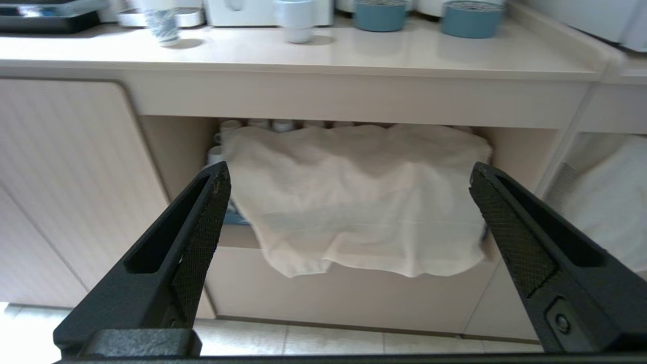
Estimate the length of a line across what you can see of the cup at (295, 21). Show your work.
Real size ≈ 7.3 cm
Endpoints: (276, 21), (314, 21)
Size in the image = 314 - 276 = 38 px
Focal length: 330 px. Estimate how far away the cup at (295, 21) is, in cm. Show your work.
Distance from the camera = focal length · real size / size in the image = 330 · 7.3 / 38 = 63.4 cm
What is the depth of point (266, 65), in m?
0.56
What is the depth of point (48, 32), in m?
0.73
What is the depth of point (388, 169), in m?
0.82
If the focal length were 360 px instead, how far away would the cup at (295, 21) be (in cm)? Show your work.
Distance from the camera = focal length · real size / size in the image = 360 · 7.3 / 38 = 69.2 cm
